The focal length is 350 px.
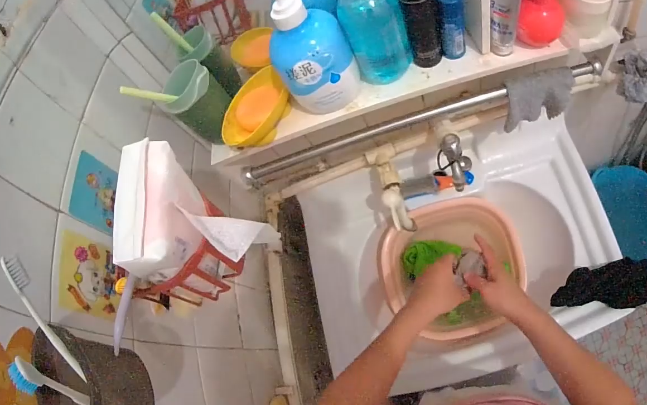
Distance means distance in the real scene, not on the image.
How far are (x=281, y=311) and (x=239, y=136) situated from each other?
0.314 meters

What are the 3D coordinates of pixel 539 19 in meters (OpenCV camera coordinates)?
(0.250, -0.221, 0.310)

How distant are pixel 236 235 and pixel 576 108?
773mm

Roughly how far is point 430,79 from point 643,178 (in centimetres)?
104.2

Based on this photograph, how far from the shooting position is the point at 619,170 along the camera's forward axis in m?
0.834

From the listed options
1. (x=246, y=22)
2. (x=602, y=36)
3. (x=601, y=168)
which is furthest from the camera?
(x=601, y=168)

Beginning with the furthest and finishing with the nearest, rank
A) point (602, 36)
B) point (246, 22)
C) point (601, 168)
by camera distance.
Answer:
point (601, 168) → point (246, 22) → point (602, 36)

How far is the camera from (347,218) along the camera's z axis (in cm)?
70.8

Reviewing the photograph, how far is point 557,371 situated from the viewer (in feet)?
1.056

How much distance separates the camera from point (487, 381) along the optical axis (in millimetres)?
484

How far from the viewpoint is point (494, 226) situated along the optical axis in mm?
617

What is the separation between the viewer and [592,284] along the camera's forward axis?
0.468 m

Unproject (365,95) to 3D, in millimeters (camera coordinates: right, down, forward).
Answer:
(50, -133, 414)

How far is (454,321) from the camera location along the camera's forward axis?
0.626 metres

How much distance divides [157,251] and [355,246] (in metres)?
0.495

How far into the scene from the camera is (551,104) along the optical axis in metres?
0.433

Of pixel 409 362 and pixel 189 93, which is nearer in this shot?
pixel 189 93

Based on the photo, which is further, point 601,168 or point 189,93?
point 601,168

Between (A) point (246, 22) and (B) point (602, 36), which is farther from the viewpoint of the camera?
(A) point (246, 22)

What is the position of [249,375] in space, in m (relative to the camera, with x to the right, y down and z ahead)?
(-0.126, 0.264, 0.480)

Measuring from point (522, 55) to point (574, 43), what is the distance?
7.7 centimetres

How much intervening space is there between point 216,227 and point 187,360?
0.713ft

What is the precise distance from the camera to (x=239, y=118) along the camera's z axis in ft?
1.387
